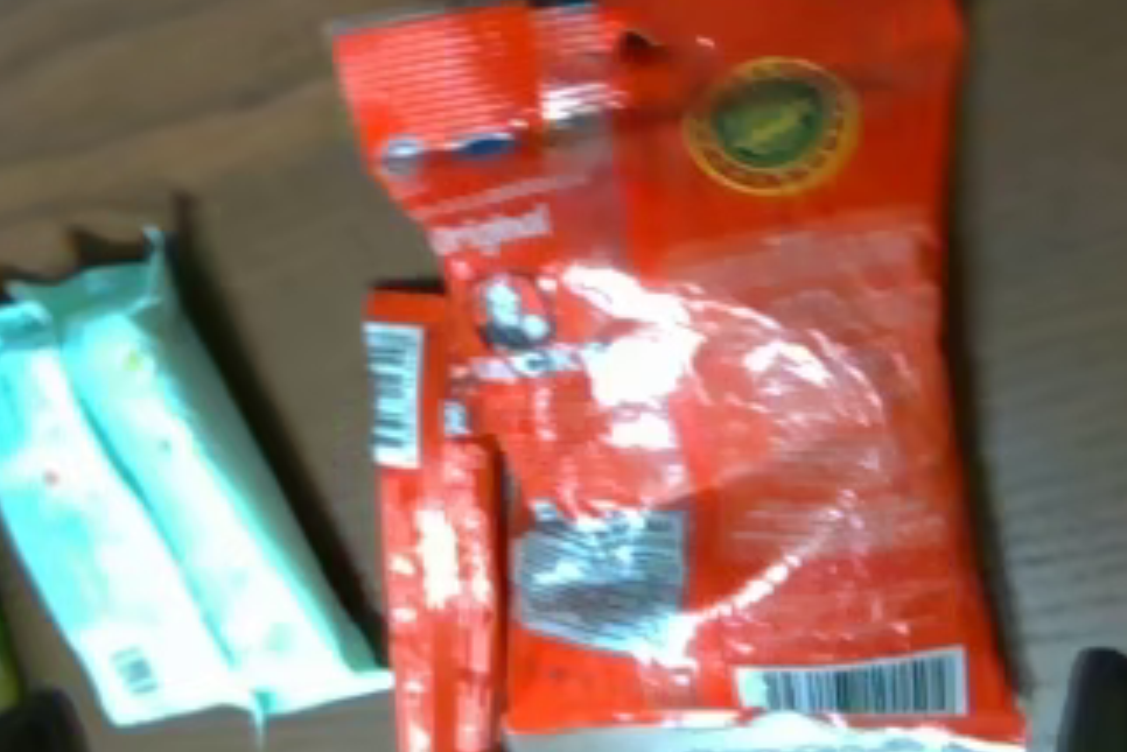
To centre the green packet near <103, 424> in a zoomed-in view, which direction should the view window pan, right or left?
left
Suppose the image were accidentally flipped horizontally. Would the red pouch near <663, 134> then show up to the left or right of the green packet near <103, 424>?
left
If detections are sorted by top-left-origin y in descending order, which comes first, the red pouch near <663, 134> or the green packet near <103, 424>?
the green packet
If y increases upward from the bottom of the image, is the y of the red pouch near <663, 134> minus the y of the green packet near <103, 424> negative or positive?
positive
